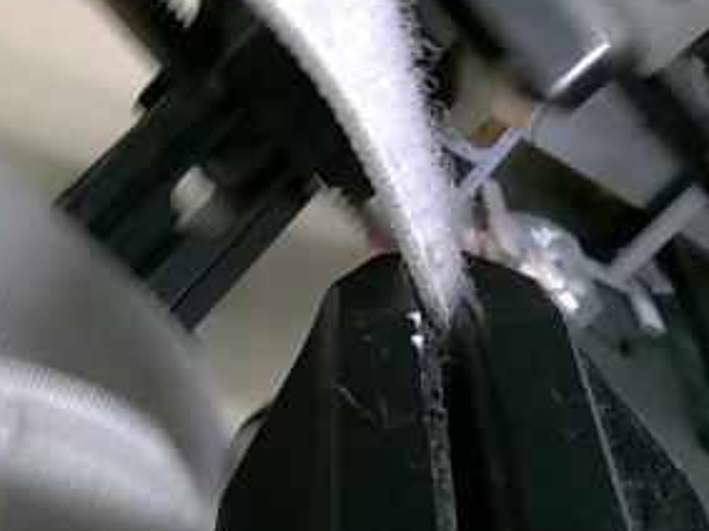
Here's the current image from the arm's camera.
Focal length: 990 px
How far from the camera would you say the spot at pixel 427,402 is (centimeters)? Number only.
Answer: 6.7
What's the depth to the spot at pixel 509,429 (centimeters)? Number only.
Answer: 6.6
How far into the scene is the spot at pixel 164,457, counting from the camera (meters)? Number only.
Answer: 0.093
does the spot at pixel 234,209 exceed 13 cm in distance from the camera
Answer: yes
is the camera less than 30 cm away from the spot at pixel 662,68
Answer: yes
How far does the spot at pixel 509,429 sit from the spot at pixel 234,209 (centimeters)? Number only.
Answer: 11.1
